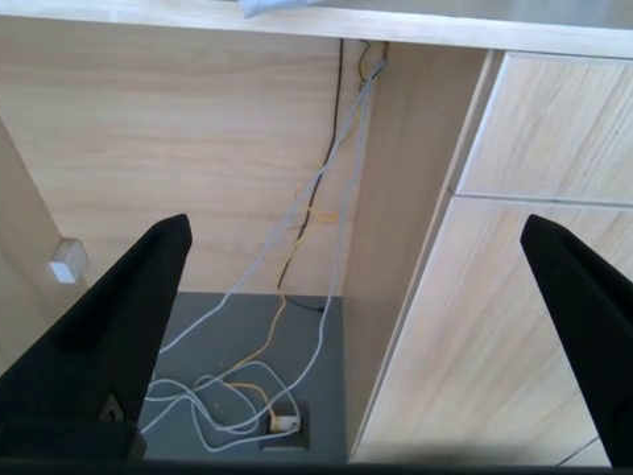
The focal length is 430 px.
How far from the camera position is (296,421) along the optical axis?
1.083 m

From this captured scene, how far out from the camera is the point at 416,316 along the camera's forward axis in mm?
475

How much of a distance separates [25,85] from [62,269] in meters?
0.451

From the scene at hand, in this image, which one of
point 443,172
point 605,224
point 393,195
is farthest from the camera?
point 393,195

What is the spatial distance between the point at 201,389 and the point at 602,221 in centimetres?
101.6

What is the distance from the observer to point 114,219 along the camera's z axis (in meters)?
1.134

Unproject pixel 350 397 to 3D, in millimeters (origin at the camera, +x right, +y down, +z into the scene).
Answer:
(75, 359, 982)

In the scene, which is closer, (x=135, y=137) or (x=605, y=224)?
(x=605, y=224)

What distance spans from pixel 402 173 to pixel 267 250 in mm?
662

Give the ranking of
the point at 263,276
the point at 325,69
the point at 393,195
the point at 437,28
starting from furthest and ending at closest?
the point at 263,276, the point at 325,69, the point at 393,195, the point at 437,28

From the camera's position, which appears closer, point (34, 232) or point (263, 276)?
point (34, 232)

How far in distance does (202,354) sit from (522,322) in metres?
0.921

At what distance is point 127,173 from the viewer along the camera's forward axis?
1.032 metres

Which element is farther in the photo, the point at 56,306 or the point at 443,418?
the point at 56,306

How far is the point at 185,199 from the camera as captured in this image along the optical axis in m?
1.080

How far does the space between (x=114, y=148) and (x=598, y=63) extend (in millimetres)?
945

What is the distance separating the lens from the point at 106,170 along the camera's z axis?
3.374 feet

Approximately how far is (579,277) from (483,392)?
21.66 inches

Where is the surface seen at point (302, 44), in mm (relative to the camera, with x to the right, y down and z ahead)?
(-24, -342, 813)

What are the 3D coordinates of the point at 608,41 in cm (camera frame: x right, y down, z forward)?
(16.5, -11.0, 25.3)

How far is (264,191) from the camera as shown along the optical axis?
1.051 m

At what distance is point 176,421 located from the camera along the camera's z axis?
1.089 metres

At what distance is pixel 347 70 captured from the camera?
32.75 inches
